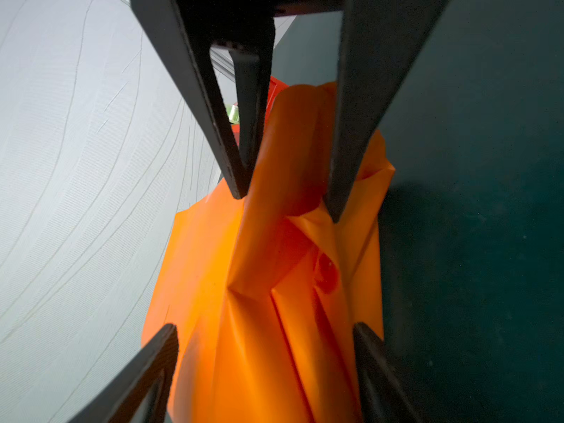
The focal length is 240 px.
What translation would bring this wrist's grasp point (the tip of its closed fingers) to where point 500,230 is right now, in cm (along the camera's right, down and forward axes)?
(9.0, -4.2, 0.1)

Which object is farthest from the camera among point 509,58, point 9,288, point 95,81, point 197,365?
point 95,81

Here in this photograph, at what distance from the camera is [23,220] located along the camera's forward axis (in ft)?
1.275

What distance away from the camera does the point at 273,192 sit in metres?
0.098

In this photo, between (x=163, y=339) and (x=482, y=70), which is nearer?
(x=163, y=339)

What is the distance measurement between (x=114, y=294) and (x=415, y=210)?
52.9 cm

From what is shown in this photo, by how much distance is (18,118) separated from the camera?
1.329 ft

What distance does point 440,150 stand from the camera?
129 mm

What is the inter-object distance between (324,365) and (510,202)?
9.1 centimetres

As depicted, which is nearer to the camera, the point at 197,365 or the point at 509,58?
the point at 197,365

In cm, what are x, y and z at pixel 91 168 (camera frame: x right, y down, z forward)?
(-39.6, -8.3, 45.7)

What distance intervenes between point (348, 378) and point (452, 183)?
0.093m

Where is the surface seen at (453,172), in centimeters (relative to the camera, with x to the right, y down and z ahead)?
(8.1, -1.8, 11.9)

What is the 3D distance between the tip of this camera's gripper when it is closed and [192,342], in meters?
0.033

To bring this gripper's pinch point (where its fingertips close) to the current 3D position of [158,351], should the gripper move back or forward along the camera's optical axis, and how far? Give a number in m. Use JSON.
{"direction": "back", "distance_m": 0.019}

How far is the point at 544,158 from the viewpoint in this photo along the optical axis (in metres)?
0.095

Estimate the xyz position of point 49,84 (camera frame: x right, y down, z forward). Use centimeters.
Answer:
(-47.3, -24.2, 43.8)

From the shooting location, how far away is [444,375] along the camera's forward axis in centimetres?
9.4

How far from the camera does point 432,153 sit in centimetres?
13.2

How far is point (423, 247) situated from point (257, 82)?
4.27 inches

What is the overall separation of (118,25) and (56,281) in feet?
1.800

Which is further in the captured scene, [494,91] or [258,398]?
[494,91]

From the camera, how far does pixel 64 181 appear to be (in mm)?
429

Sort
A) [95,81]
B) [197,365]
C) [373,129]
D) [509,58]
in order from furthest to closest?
[95,81]
[509,58]
[197,365]
[373,129]

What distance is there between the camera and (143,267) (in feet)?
1.560

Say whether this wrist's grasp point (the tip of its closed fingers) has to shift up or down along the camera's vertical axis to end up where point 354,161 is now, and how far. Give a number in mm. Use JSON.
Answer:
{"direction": "up", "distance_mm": 64}

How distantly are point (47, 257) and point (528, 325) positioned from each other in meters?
0.598
